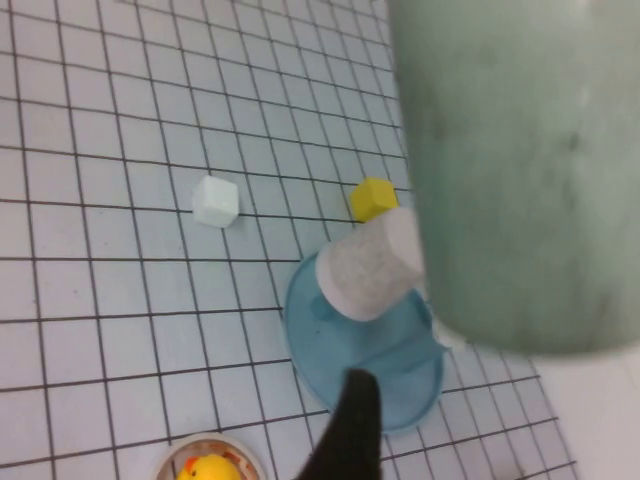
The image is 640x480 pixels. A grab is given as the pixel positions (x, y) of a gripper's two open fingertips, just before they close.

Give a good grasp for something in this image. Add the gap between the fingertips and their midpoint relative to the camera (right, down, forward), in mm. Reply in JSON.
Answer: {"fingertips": [[181, 199], [241, 212]], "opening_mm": 58, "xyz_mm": [-91, -38, 546]}

